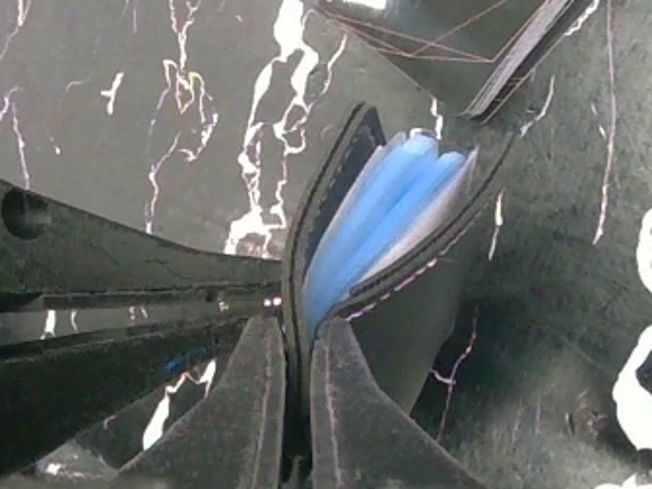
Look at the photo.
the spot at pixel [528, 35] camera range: 9 inches
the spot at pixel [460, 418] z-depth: 10 inches
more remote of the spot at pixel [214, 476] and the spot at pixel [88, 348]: the spot at pixel [88, 348]
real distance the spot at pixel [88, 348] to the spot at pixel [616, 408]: 6 inches
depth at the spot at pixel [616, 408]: 9 inches
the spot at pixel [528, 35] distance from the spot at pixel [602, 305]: 3 inches
